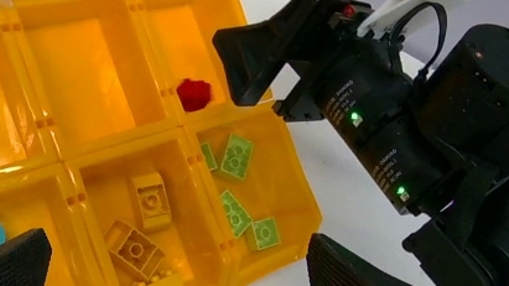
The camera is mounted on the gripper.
**how much distance between gripper fingers and the green brick seen at (237, 159)
Round it.**
0.41 meters

